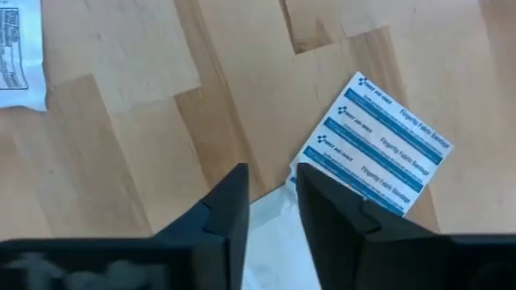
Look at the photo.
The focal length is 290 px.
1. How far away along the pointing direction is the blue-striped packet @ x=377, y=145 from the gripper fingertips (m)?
0.026 meters
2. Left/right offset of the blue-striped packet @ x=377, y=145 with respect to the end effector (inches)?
1.9 inches right
